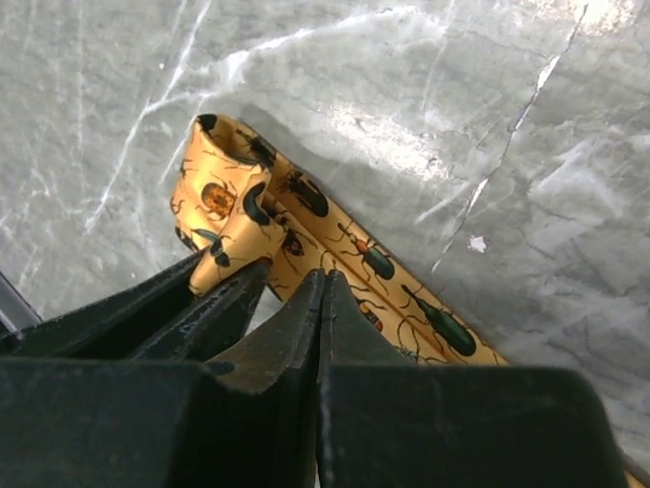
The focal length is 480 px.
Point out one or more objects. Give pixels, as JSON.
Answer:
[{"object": "flat tie", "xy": [400, 280]}, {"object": "roll", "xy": [225, 208]}]

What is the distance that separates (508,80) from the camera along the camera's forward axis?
137 millimetres

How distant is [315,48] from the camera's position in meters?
0.17

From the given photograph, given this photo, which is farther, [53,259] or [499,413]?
[53,259]

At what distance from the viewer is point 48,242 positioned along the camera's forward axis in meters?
0.34

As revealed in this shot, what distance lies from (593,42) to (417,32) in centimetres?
5.2

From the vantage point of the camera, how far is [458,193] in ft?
0.51

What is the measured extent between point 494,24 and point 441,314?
95 mm

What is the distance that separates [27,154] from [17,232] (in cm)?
7.4

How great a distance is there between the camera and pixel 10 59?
0.978 feet

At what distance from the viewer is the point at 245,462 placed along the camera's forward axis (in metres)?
0.05

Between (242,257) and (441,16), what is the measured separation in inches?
3.95

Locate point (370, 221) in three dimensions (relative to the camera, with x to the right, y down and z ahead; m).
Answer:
(0.017, -0.009, 0.179)

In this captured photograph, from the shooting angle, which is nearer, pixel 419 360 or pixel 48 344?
pixel 48 344

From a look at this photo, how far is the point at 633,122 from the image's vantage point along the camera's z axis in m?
0.12

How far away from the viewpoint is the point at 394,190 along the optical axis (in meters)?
0.17

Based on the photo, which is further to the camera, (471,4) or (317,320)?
(471,4)

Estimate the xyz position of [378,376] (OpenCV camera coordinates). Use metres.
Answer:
(0.004, 0.009, 0.034)
